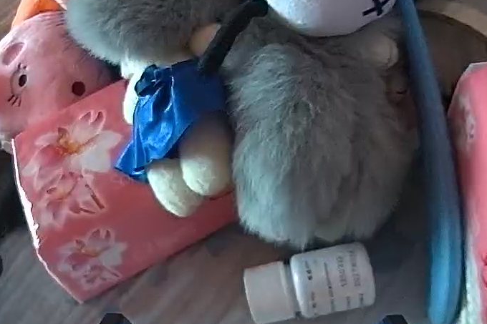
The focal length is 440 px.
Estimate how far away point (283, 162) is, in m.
0.142
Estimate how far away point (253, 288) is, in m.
0.183
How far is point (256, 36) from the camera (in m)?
0.139
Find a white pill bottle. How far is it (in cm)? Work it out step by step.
Pixel: (319, 282)
Edges: (246, 297), (372, 271)
Apparent span = sqrt((372 - 246)^2 + (297 - 271)^2) = 129 px
Real span ≈ 5.3 cm
Distance from the camera = focal length * real span / apparent span = 440 * 5.3 / 129 = 18.1 cm
